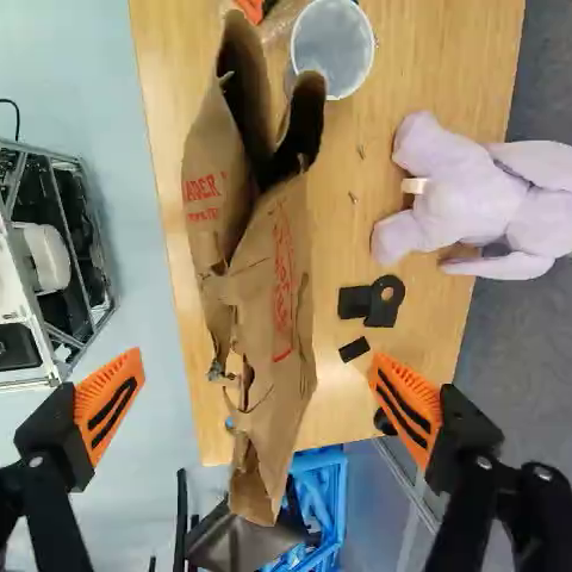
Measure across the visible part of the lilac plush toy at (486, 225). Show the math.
True size ≈ 20.0 cm
Edges: (475, 276), (506, 143)
Size in the image = √((506 - 475)² + (276 - 143)²) = 137 px
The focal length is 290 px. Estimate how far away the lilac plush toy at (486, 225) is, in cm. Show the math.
Distance from the camera = focal length · true size / size in the image = 290 · 20.0 / 137 = 42.3 cm
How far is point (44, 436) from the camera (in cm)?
8.4
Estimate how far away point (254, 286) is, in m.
0.21
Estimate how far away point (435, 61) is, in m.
0.43
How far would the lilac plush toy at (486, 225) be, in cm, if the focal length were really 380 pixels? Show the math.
Distance from the camera = focal length · true size / size in the image = 380 · 20.0 / 137 = 55.5 cm
